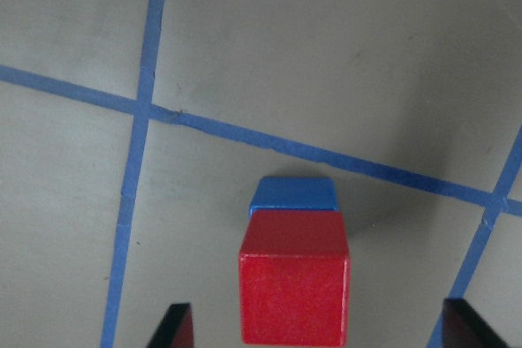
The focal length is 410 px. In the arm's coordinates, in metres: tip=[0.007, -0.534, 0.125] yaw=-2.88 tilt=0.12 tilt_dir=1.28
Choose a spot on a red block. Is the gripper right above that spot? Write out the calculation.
Red block: pixel (293, 253)
Going straight down, the gripper lands at: (314, 280)
Error right in the image ≈ -0.008 m
Error up in the image ≈ 0.012 m
Image right, in the arm's axes = (cos(yaw), sin(yaw)) = (cos(-2.88), sin(-2.88)) = (-0.966, -0.259)
Image up, in the arm's axes = (-sin(yaw), cos(yaw)) = (0.259, -0.966)
Move = error right × image right + error up × image up = -0.008 × (-0.966, -0.259) + 0.012 × (0.259, -0.966) = (0.011, -0.010) m
Goal = tip + move = (0.007, -0.534) + (0.011, -0.010) = (0.018, -0.544) m
Distance to move = √(0.011² + (-0.010)²) = 0.015 m
Lined up (within 0.02 m)? 0.015 < 0.02, so yes
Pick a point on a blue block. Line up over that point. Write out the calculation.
Blue block: pixel (277, 192)
Going straight down, the gripper lands at: (314, 280)
Error right in the image ≈ -0.021 m
Error up in the image ≈ 0.020 m
Image right, in the arm's axes = (cos(yaw), sin(yaw)) = (cos(-2.88), sin(-2.88)) = (-0.966, -0.259)
Image up, in the arm's axes = (-sin(yaw), cos(yaw)) = (0.259, -0.966)
Move = error right × image right + error up × image up = -0.021 × (-0.966, -0.259) + 0.020 × (0.259, -0.966) = (0.025, -0.014) m
Goal = tip + move = (0.007, -0.534) + (0.025, -0.014) = (0.032, -0.548) m
Distance to move = √(0.025² + (-0.014)²) = 0.029 m
Lined up to begin with (within 0.02 m)? 0.029 ≥ 0.02, so no
